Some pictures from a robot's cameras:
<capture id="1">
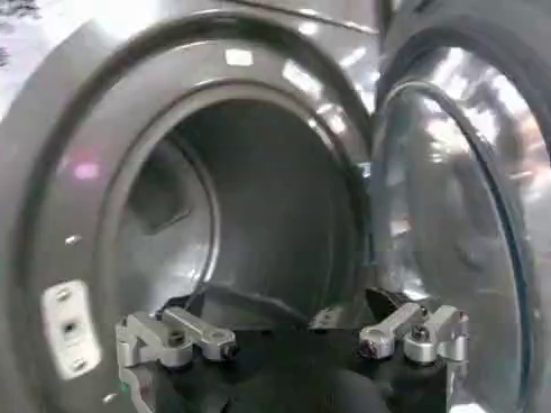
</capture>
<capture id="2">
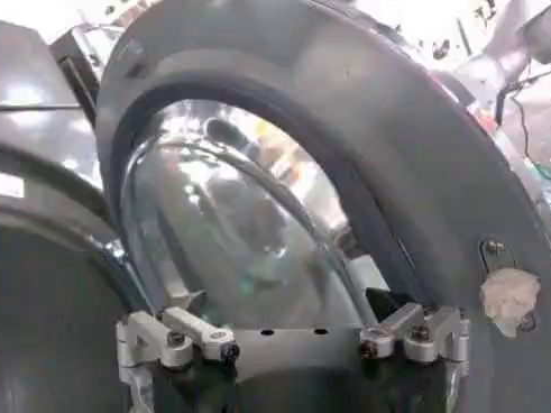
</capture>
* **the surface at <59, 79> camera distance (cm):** 54.6
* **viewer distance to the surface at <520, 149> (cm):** 187.3
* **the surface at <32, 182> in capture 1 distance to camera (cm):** 37.1
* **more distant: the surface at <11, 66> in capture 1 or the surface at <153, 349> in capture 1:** surface at <11, 66> in capture 1
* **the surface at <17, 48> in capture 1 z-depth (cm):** 34.4
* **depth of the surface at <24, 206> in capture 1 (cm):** 36.8
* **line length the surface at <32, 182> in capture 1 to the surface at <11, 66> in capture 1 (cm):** 11.1
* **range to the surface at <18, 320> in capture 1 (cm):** 37.1
